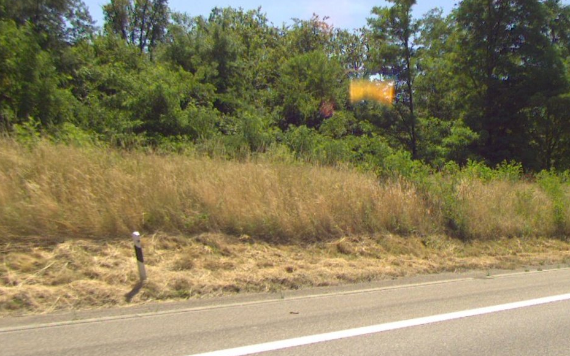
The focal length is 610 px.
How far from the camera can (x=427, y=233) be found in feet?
56.8

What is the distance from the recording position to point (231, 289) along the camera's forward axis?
35.7ft

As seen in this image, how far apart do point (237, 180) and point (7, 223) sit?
541 centimetres

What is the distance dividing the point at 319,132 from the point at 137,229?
26.5 m

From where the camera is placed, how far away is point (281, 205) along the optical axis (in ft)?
49.2

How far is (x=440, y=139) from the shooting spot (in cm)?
4451

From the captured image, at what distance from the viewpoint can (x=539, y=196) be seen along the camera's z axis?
75.8ft

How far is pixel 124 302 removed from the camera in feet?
31.6

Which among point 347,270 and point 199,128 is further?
point 199,128

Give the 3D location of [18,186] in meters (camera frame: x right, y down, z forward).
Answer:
(-4.91, 0.16, 11.63)

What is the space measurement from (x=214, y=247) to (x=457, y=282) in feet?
16.8

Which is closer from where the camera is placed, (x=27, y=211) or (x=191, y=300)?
(x=191, y=300)

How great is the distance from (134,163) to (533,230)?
45.5 feet

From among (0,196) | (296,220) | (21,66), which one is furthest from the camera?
(21,66)

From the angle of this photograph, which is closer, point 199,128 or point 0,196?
point 0,196

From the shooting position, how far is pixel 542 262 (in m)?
16.8

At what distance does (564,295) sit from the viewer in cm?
1094

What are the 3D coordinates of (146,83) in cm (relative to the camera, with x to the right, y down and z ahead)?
(-582, -386, 2648)

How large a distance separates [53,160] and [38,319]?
4.67 metres

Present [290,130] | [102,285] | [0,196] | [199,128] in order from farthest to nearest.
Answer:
1. [290,130]
2. [199,128]
3. [0,196]
4. [102,285]

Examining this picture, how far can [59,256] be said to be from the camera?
10588mm

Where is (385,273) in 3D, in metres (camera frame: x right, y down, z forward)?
(2.25, 2.04, 13.32)

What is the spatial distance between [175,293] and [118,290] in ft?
3.10
